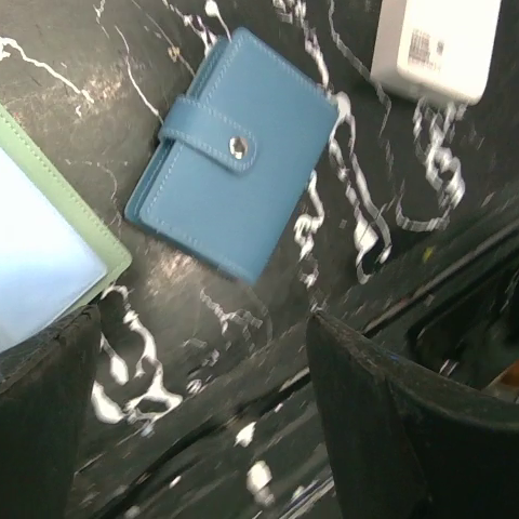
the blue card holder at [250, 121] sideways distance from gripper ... right by 2.2 centimeters
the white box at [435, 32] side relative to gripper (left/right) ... right
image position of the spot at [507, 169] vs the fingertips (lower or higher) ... higher
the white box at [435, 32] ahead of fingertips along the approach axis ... 18.9 centimeters
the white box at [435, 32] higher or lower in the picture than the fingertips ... higher
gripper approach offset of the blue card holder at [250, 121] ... 11.5 centimeters
